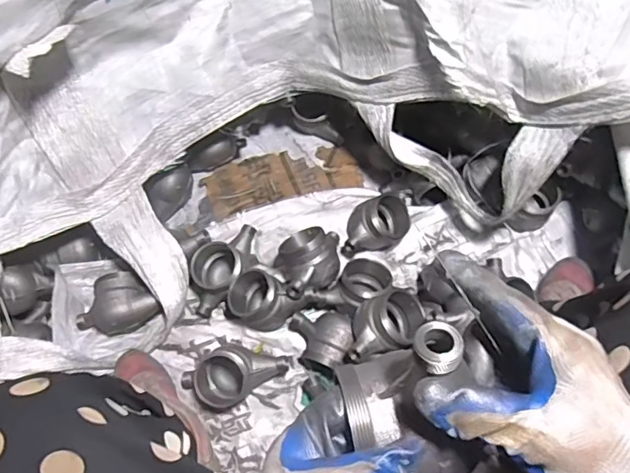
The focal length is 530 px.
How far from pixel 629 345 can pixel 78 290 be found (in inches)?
30.93

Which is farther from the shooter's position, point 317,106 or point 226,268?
point 317,106

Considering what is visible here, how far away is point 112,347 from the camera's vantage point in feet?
2.823

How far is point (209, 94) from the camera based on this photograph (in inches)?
33.81

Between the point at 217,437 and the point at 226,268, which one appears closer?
the point at 217,437

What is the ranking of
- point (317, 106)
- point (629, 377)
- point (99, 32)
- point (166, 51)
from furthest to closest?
point (317, 106) → point (166, 51) → point (99, 32) → point (629, 377)

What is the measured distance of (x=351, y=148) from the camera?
104.7 centimetres

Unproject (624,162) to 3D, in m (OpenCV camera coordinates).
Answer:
(0.421, -0.101, 0.727)

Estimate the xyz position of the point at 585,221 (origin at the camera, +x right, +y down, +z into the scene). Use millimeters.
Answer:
(467, -25, 920)

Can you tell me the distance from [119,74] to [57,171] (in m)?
0.172

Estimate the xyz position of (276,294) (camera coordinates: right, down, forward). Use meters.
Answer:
(-0.058, 0.088, 0.811)

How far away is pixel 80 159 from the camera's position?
794mm

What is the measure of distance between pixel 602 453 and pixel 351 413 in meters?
0.127

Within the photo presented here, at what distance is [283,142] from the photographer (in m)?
1.046

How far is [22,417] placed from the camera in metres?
0.383

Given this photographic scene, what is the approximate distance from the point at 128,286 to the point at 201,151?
0.917ft

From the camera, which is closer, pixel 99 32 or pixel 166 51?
pixel 99 32

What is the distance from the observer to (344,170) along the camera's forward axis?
1001mm

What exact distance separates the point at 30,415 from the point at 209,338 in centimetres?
46.3

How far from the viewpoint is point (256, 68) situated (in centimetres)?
90.1

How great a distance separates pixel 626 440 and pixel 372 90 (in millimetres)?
670

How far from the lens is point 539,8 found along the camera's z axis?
2.386ft

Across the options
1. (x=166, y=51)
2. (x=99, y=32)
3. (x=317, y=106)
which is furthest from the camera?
(x=317, y=106)
